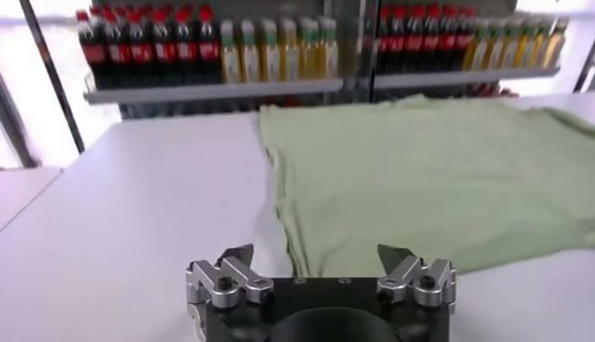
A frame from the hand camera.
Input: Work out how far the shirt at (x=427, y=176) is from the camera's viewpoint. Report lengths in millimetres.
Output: 404 mm
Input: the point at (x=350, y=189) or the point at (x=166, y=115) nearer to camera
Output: the point at (x=350, y=189)
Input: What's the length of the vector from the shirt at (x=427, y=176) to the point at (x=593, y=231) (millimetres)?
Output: 168 mm
